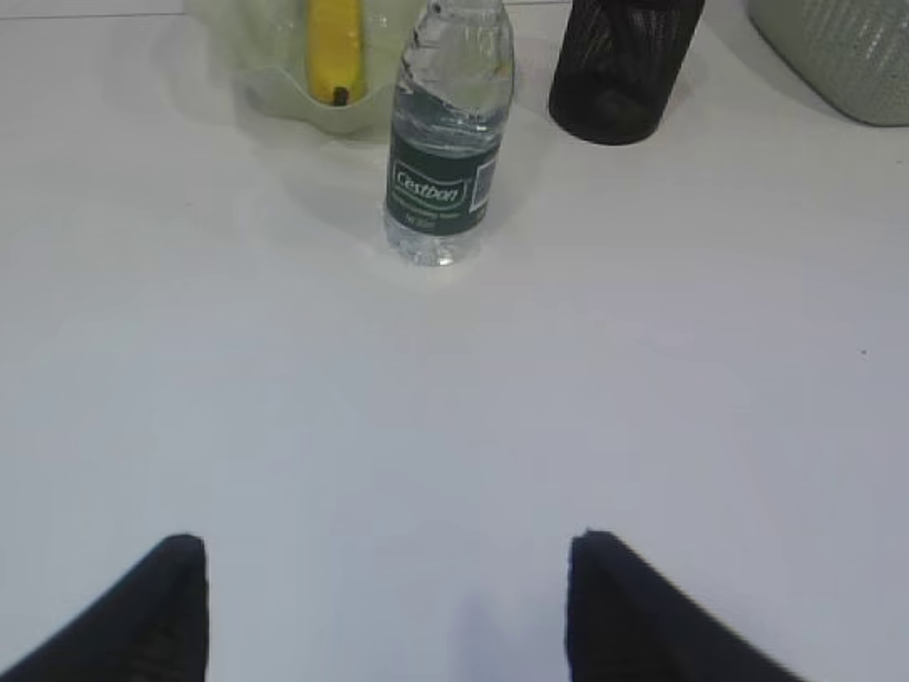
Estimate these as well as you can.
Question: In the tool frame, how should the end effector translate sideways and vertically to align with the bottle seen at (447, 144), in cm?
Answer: 3.3cm to the right / 3.2cm up.

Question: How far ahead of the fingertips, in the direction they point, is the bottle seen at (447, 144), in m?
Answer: 0.330m.

